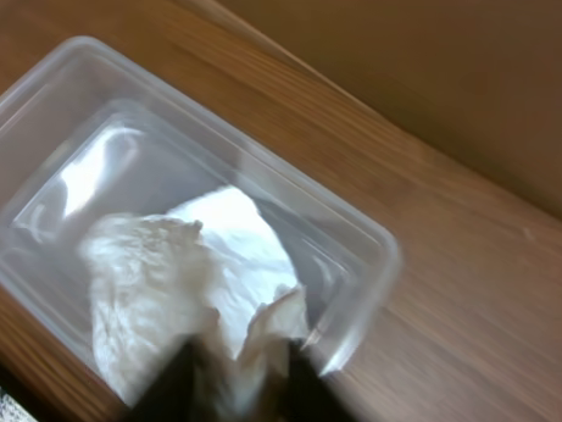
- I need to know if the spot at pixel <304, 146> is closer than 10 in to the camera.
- No
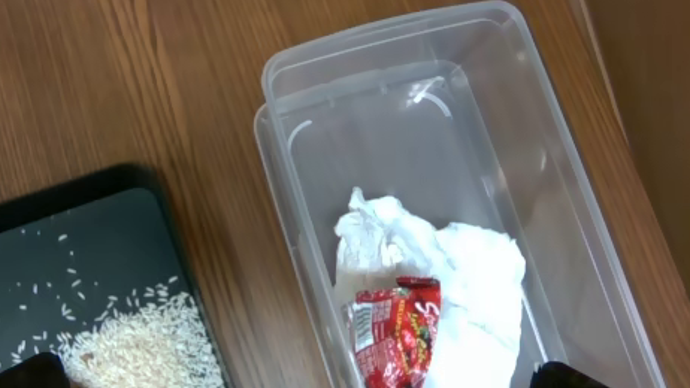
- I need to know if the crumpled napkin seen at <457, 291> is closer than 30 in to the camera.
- Yes
